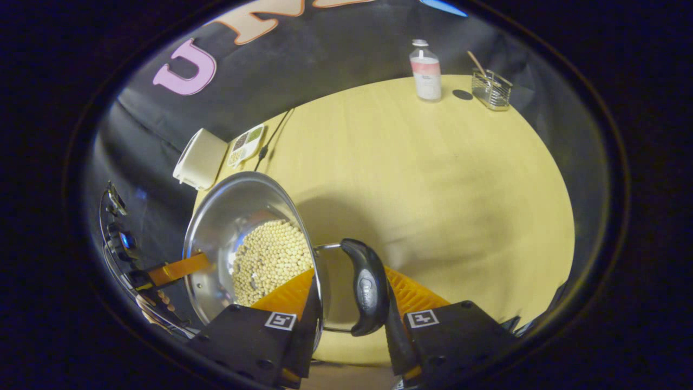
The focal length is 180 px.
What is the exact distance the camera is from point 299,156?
0.396 m

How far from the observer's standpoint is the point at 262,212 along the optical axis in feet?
0.742

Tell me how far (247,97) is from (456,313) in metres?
0.676

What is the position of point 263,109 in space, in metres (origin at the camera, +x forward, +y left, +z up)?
(0.480, 0.291, 0.354)

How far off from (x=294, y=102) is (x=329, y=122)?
0.688ft

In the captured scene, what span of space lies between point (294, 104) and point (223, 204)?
1.538 feet

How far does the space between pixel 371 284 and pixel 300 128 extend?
473 millimetres

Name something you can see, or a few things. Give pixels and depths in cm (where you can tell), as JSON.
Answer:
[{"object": "bottle", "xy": [426, 70]}, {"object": "wire basket", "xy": [491, 89]}, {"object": "wooden table", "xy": [433, 179], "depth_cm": 26.3}]

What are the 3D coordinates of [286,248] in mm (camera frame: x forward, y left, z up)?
(204, 77, -72)

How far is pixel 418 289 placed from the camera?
0.323 ft

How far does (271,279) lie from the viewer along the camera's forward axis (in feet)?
0.633

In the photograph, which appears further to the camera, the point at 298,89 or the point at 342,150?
the point at 298,89

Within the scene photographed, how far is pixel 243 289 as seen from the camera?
0.647ft

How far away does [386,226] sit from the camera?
10.37 inches

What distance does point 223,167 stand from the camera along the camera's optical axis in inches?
20.54

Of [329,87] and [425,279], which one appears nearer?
[425,279]

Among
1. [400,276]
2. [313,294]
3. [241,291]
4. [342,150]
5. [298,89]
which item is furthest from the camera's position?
[298,89]

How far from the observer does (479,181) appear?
229mm
